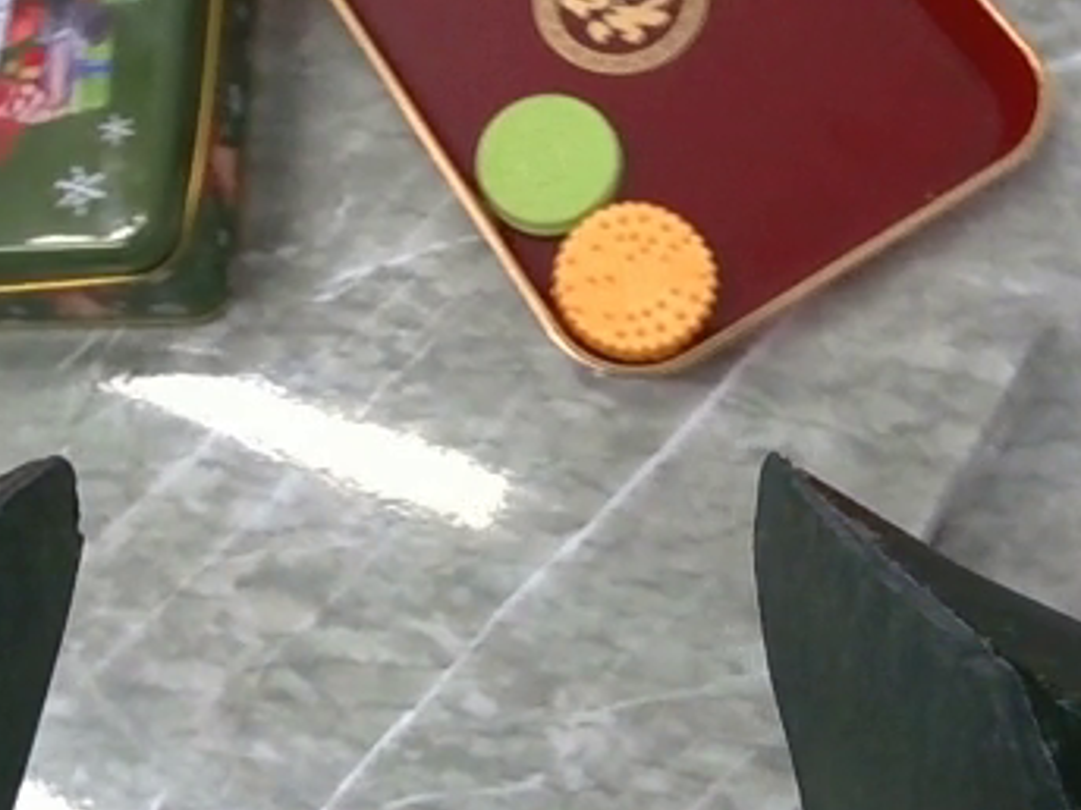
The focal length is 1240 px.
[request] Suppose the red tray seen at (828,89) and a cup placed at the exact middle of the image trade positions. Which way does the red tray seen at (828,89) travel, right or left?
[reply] Left.
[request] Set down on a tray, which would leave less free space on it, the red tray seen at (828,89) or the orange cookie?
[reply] The red tray.
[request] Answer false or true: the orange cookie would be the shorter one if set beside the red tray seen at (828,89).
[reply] True.
